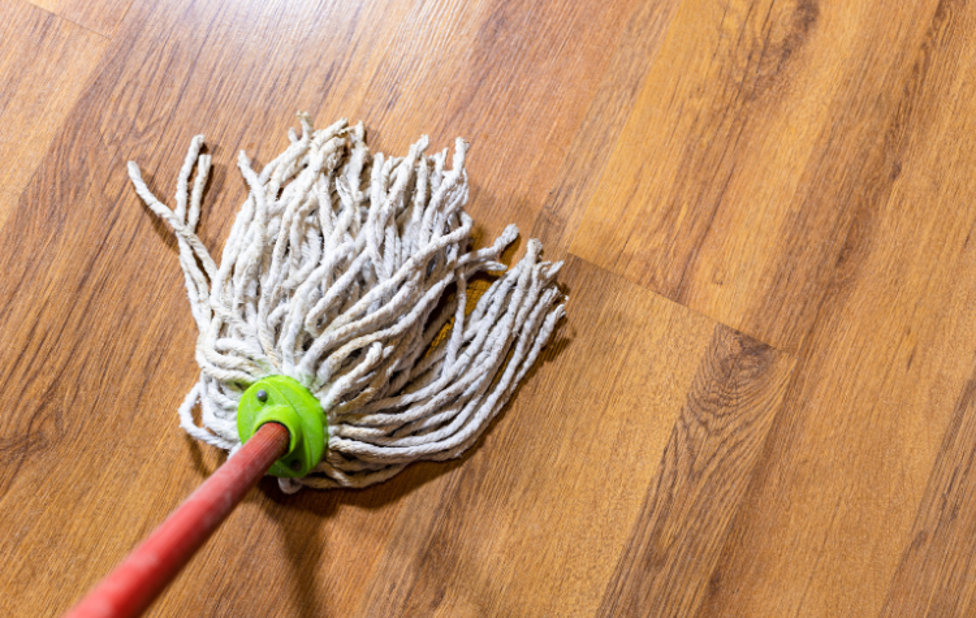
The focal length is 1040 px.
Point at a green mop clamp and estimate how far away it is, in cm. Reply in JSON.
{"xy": [289, 415], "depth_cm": 70.6}
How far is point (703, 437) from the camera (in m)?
0.805
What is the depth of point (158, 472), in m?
0.780
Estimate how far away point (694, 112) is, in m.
0.842
